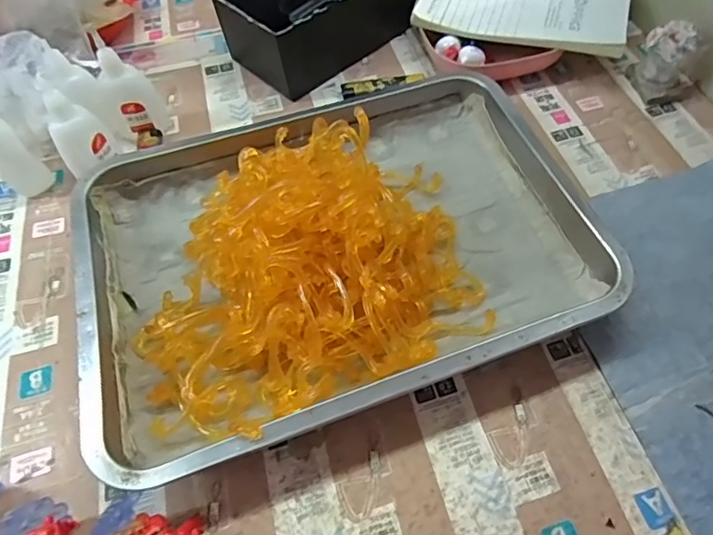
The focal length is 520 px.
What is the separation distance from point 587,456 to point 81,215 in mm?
372

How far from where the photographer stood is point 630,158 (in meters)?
0.422

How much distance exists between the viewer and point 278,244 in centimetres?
33.9

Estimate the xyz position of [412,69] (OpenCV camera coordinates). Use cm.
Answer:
(5.6, -19.3, 50.8)

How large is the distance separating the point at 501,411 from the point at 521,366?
0.112 feet

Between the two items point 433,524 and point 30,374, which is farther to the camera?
point 30,374

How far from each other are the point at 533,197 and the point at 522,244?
39mm

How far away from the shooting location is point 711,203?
0.382 m

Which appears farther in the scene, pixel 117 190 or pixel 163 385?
pixel 117 190

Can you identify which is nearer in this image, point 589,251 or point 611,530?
point 611,530

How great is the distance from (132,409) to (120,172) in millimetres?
187

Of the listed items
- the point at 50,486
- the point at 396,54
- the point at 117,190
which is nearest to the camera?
the point at 50,486

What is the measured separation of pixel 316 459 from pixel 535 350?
158 millimetres

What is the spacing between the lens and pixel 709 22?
422 millimetres

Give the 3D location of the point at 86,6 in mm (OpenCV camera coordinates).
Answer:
(-242, -236, 504)

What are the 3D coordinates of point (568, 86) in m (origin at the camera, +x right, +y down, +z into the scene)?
(0.202, -0.172, 0.477)

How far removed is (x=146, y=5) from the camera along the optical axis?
596 mm

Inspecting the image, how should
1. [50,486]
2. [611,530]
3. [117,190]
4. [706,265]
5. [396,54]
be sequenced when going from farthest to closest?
[396,54]
[117,190]
[706,265]
[50,486]
[611,530]

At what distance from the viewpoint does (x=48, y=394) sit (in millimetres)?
356

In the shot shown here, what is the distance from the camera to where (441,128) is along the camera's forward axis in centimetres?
45.7

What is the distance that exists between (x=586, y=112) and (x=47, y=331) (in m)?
0.466

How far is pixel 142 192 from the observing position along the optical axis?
43.3 centimetres

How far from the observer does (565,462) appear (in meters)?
0.300
